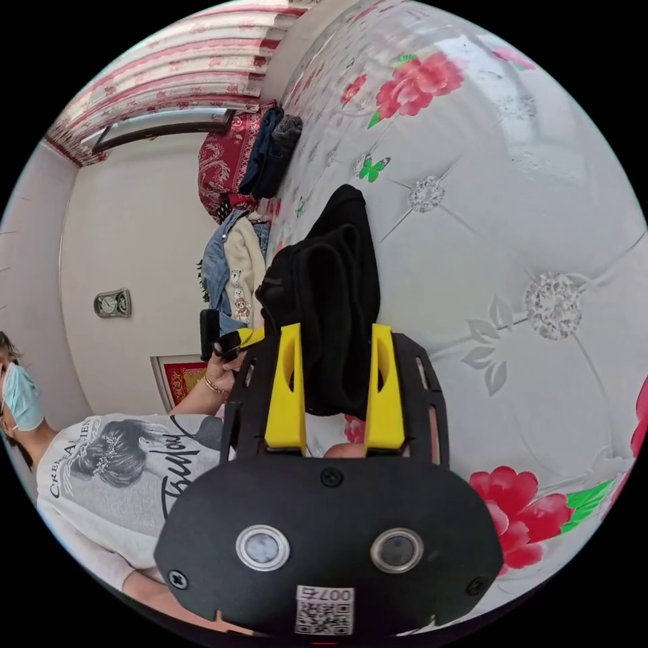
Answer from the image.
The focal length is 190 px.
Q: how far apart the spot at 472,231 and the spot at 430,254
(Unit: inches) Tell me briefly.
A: Measured in 3D, the distance from the spot at 472,231 to the spot at 430,254 is 1.5 in.
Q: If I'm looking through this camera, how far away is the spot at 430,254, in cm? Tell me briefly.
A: The camera sees the spot at 430,254 at a depth of 12.7 cm.
